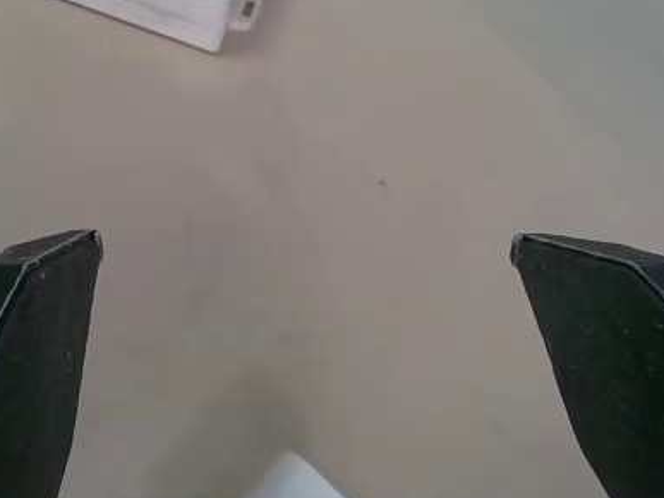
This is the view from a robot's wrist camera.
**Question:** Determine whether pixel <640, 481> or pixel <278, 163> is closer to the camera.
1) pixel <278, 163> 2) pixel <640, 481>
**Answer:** 2) pixel <640, 481>

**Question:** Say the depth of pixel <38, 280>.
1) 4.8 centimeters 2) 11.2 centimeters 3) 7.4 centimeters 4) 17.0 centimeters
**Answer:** 3) 7.4 centimeters

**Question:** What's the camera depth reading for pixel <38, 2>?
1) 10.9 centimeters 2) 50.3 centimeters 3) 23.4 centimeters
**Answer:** 3) 23.4 centimeters

